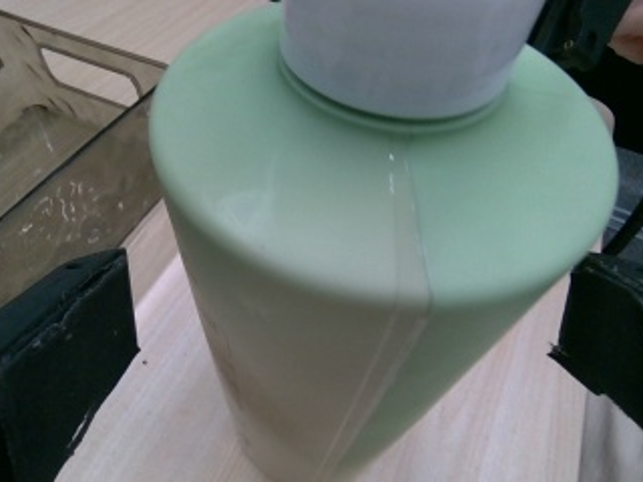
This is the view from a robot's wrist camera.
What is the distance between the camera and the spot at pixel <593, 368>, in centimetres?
~8.4 centimetres.

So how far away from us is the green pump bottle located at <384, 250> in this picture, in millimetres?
~59 millimetres.

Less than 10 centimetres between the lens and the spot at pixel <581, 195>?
Yes.

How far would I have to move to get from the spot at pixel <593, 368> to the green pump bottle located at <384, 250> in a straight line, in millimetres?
~55 millimetres.

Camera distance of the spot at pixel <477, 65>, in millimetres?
~62 millimetres.

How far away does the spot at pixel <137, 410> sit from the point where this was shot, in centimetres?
~21.2 centimetres.

